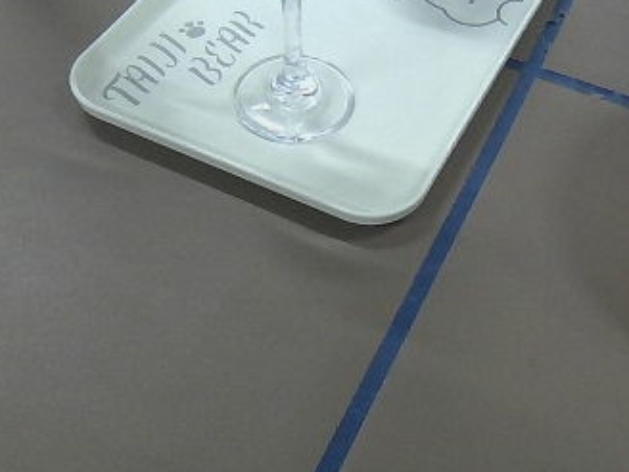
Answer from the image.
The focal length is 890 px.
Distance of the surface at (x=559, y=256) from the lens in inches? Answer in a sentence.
That's 18.4 inches.
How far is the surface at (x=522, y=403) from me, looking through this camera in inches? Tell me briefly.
16.3 inches, roughly.
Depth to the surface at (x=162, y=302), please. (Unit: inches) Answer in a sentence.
It's roughly 17.9 inches from the lens.
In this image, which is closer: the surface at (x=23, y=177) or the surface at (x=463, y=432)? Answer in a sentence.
The closer one is the surface at (x=463, y=432).
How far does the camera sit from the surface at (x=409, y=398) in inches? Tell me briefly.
Roughly 16.5 inches from the viewpoint.
